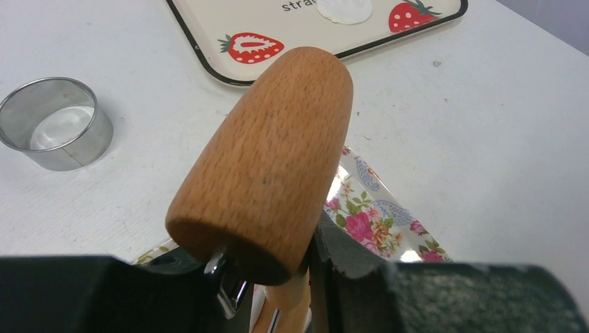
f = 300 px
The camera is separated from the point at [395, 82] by 33.1 centimeters.
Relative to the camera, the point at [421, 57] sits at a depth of 35.4 centimeters.
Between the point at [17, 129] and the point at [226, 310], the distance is 27.2 centimeters.
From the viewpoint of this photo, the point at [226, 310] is 7.4 centimeters away.
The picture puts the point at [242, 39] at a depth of 32.8 centimeters.
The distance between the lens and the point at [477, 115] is 32.5 centimeters.
